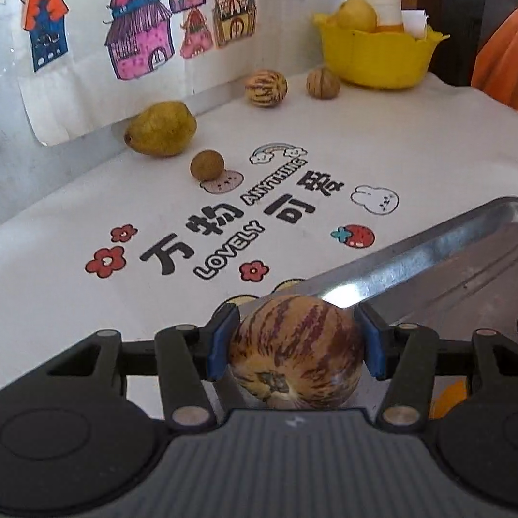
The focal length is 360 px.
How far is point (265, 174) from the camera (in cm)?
32.2
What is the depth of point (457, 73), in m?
0.756
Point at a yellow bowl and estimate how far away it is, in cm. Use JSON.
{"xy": [371, 60], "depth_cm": 46.4}
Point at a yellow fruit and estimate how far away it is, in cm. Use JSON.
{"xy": [162, 130], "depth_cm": 31.3}
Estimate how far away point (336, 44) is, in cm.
47.6
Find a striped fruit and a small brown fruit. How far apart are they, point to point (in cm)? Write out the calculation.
Striped fruit: at (267, 86), depth ≈ 41.5 cm
Small brown fruit: at (208, 165), depth ≈ 30.0 cm
Gap in the image plane ≈ 12.4 cm
Depth gap = 41.5 - 30.0 = 11.5 cm
Distance = √(gap in the image plane² + depth gap²) = √(12.4² + 11.5²) = 16.9 cm
